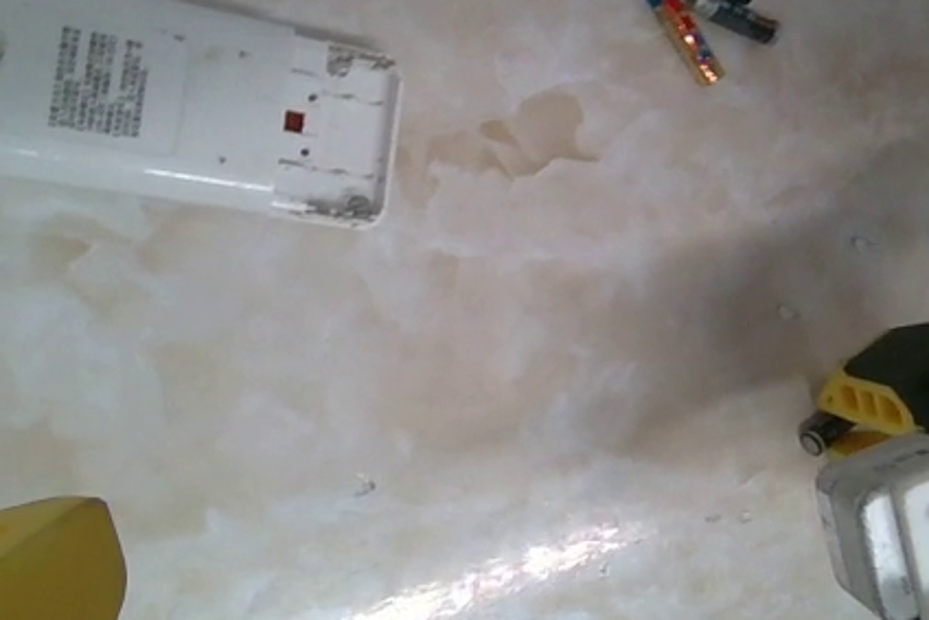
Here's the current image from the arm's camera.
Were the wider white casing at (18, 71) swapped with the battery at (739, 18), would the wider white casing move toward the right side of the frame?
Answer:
yes
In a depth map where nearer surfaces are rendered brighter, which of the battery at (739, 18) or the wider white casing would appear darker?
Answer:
the battery
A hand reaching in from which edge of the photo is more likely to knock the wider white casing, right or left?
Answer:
left
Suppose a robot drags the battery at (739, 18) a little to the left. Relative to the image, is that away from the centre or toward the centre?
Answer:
toward the centre
